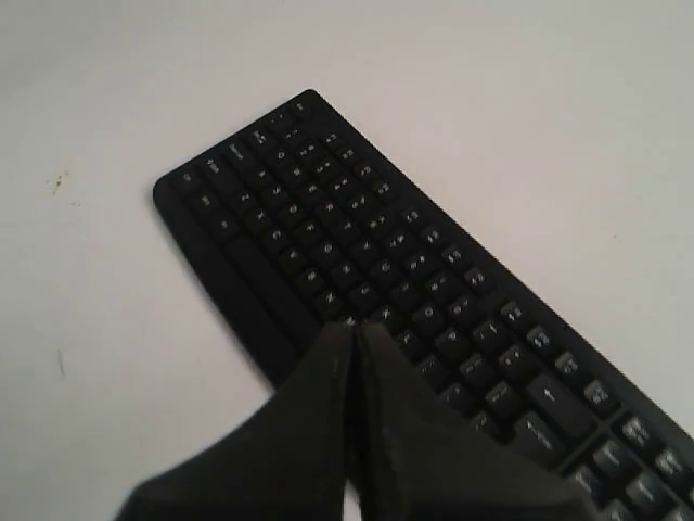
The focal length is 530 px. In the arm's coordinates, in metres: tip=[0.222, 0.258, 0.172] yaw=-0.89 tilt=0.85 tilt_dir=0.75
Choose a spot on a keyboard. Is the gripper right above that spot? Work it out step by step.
Keyboard: pixel (301, 230)
Spot straight below the gripper: (367, 469)
Offset right in the image ≈ -0.041 m
Offset up in the image ≈ 0.136 m
Image right, in the arm's axes = (cos(yaw), sin(yaw)) = (cos(-0.89), sin(-0.89)) = (0.629, -0.777)
Image up, in the arm's axes = (-sin(yaw), cos(yaw)) = (0.777, 0.629)
Move = offset right × image right + offset up × image up = -0.041 × (0.629, -0.777) + 0.136 × (0.777, 0.629) = (0.080, 0.117) m
New position = tip + move = (0.222, 0.258) + (0.080, 0.117) = (0.302, 0.375) m
Distance to move = √(0.080² + 0.117²) = 0.142 m
Lined up (within 0.02 m)? 0.142 ≥ 0.02, so no
